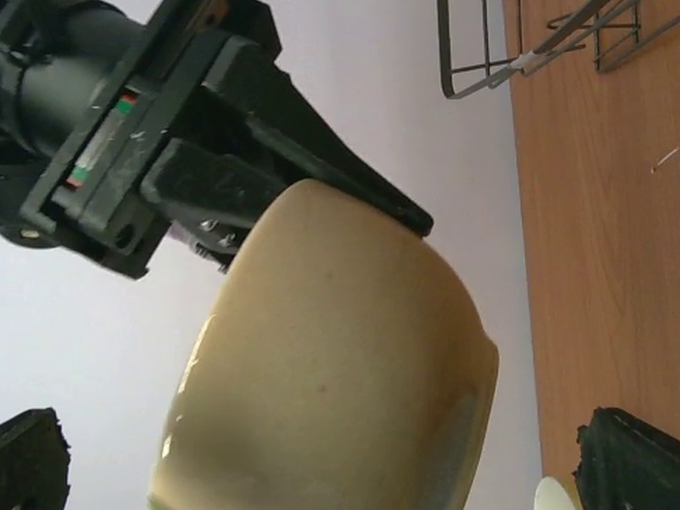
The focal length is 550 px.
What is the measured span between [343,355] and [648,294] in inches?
14.69

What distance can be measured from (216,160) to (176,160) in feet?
0.04

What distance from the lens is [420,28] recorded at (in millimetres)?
677

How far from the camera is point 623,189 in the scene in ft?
1.43

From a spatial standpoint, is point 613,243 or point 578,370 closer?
point 613,243

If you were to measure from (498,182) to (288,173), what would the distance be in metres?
0.53

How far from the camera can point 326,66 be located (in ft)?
2.20

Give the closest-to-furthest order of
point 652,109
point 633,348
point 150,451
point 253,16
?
point 253,16 → point 652,109 → point 633,348 → point 150,451

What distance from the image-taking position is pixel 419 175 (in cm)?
66.4

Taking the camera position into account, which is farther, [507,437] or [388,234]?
[507,437]

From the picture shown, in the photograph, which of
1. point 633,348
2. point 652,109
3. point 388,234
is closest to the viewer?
point 388,234

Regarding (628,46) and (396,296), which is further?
(628,46)

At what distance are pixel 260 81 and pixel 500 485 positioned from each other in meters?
0.61

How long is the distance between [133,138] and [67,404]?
0.57 m

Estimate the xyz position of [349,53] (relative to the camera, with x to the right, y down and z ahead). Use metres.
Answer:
(0.011, -0.249, 0.673)

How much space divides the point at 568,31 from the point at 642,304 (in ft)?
0.77

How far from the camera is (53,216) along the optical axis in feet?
0.49

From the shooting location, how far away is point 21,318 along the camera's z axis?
24.47 inches

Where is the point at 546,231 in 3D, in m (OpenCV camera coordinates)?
(0.217, -0.025, 0.586)

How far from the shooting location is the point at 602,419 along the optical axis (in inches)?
3.50

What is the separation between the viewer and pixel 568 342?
1.794 feet

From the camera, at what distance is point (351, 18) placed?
67.7 cm

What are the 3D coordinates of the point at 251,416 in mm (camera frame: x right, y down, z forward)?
(-17, 31, 105)
